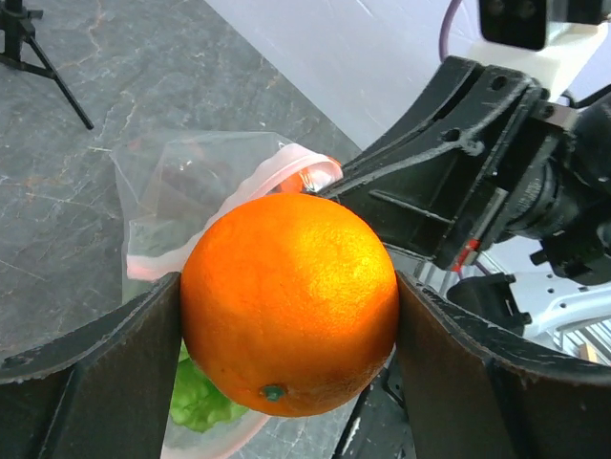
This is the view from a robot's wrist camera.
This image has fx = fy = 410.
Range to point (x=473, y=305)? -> 46.1 centimetres
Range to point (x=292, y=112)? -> 69.3 centimetres
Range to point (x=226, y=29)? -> 71.9 centimetres
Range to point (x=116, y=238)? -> 40.9 centimetres
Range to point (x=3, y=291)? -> 33.2 centimetres
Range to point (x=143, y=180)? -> 45.0 centimetres
